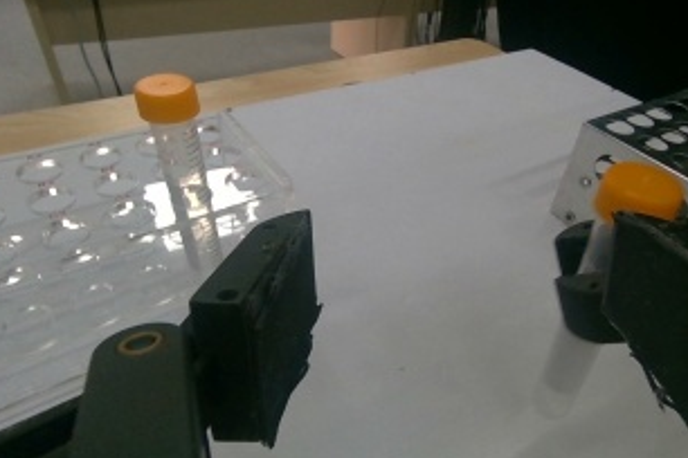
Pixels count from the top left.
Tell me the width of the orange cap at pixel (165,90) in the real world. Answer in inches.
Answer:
~0.8 in
